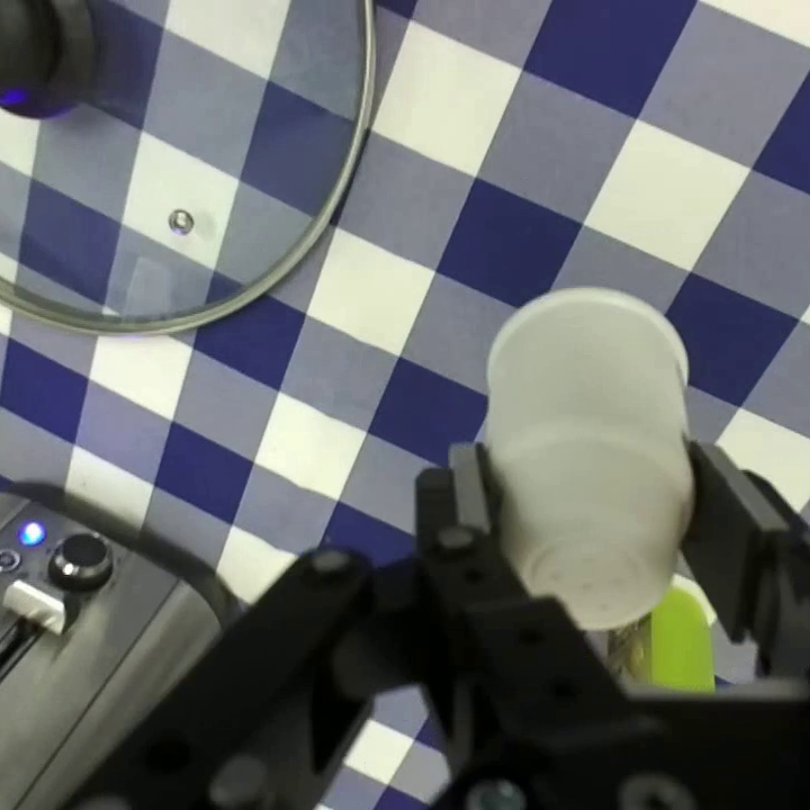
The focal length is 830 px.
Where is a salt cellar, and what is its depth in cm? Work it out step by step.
Position in the image: (591, 450)
Edges: (490, 466), (688, 455)
Size in the image = √((688 - 490)² + (466 - 455)²) = 198 px
Real size ≈ 3.7 cm
Depth = focal length · real size / size in the image = 830 · 3.7 / 198 = 15.5 cm
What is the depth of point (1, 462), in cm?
42.9
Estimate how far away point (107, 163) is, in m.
0.344
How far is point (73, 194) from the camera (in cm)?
35.3
